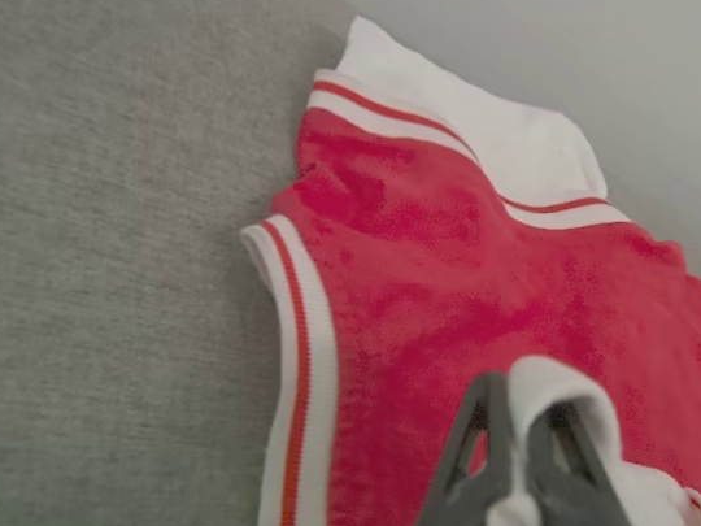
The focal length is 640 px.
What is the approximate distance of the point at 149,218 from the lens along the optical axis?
19.0cm

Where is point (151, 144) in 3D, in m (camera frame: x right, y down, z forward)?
(-0.054, -0.034, 0.205)

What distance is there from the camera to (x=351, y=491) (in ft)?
0.524

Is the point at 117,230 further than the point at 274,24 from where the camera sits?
No

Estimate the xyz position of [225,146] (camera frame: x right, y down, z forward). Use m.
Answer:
(-0.037, -0.036, 0.219)

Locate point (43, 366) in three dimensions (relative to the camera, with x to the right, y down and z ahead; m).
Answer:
(-0.063, 0.022, 0.156)

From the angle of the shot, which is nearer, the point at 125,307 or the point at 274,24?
the point at 125,307

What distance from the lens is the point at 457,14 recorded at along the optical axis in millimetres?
474

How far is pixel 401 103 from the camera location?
0.267 m

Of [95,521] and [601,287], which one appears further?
[601,287]

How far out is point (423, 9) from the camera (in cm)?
47.2

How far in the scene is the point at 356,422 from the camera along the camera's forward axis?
17.0 cm

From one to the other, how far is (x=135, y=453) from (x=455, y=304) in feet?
0.330

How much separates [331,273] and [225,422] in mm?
50

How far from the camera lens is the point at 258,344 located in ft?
0.602

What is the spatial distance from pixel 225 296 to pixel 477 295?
0.081 m

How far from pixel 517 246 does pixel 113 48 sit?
152 millimetres

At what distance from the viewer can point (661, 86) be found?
51.7 cm

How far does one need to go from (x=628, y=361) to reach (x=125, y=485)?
19.8 centimetres

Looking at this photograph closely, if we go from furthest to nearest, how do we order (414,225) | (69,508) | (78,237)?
(414,225) → (78,237) → (69,508)

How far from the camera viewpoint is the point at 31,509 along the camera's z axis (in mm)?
140

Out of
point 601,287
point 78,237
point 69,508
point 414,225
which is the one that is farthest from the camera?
point 601,287

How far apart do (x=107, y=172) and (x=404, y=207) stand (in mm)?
87
